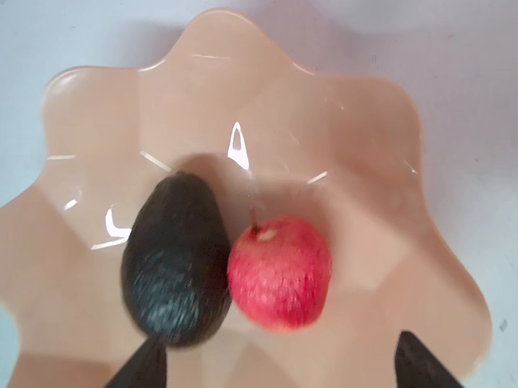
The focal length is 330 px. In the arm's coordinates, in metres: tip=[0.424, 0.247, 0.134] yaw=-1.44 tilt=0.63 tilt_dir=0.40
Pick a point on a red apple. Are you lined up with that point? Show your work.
Red apple: pixel (280, 273)
Where the gripper would land, going straight down: (303, 295)
Gap right in the picture ≈ -0.012 m
Gap up in the picture ≈ 0.010 m
Picture right, in the arm's axes = (cos(yaw), sin(yaw)) = (cos(-1.44), sin(-1.44)) = (0.130, -0.991)
Picture up, in the arm's axes = (-sin(yaw), cos(yaw)) = (0.991, 0.130)
Move = gap right * picture right + gap up * picture up = -0.012 * (0.130, -0.991) + 0.010 * (0.991, 0.130) = (0.008, 0.013) m
Goal = tip + move = (0.424, 0.247) + (0.008, 0.013) = (0.432, 0.260) m
Distance to move = sqrt(0.008^2 + 0.013^2) = 0.015 m
Lined up (within 0.02 m)? 0.015 < 0.02, so yes
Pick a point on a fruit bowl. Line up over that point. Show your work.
Fruit bowl: pixel (408, 117)
Where the gripper would land, going straight down: (303, 295)
Gap right in the picture ≈ 0.048 m
Gap up in the picture ≈ 0.075 m
Picture right, in the arm's axes = (cos(yaw), sin(yaw)) = (cos(-1.44), sin(-1.44)) = (0.130, -0.991)
Picture up, in the arm's axes = (-sin(yaw), cos(yaw)) = (0.991, 0.130)
Move = gap right * picture right + gap up * picture up = 0.048 * (0.130, -0.991) + 0.075 * (0.991, 0.130) = (0.081, -0.038) m
Goal = tip + move = (0.424, 0.247) + (0.081, -0.038) = (0.505, 0.209) m
Distance to move = sqrt(0.081^2 + (-0.038)^2) = 0.089 m
Lined up already (within 0.02 m)? 0.089 >= 0.02, so no
